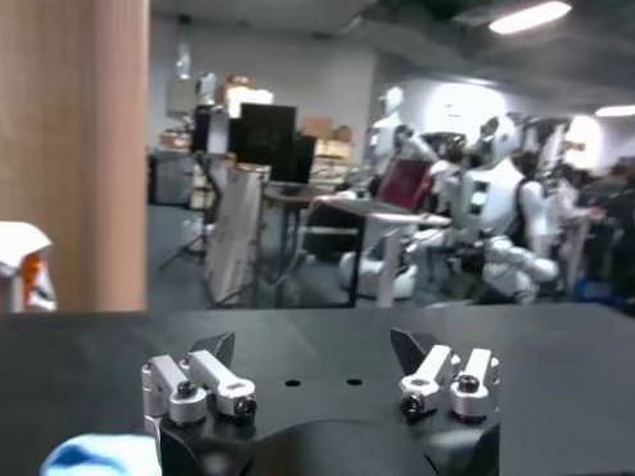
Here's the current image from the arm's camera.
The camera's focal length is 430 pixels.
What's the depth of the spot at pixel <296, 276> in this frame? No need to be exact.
3.53 m
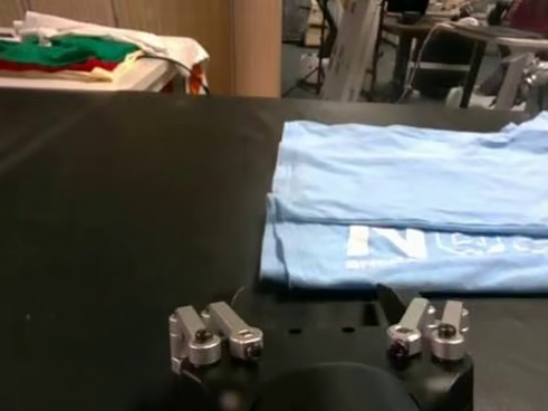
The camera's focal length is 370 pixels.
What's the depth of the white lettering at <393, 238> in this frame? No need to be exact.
0.28 m
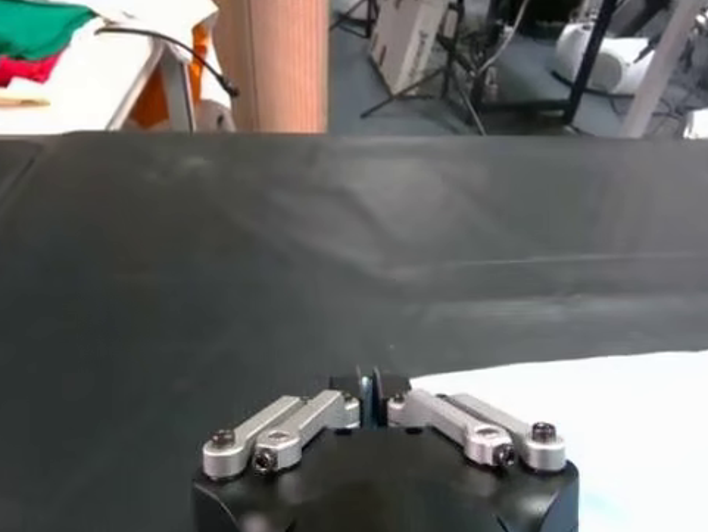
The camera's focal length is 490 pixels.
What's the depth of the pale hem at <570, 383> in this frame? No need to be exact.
0.23 m
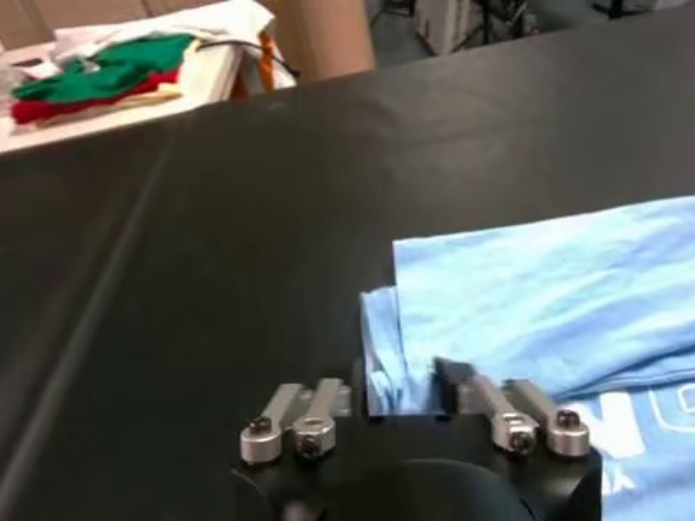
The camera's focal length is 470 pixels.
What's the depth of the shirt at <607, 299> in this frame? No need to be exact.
0.26 m
